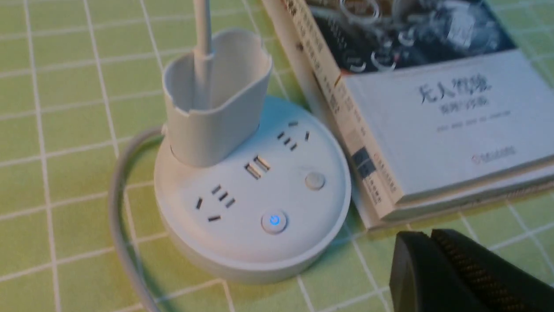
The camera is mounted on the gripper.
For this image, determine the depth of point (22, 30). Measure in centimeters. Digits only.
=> 37.6
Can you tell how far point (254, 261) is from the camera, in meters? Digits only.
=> 0.257
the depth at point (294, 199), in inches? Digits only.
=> 11.1
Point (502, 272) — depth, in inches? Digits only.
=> 3.5
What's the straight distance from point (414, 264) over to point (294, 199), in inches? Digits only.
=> 7.3
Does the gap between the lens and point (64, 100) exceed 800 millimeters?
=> nope
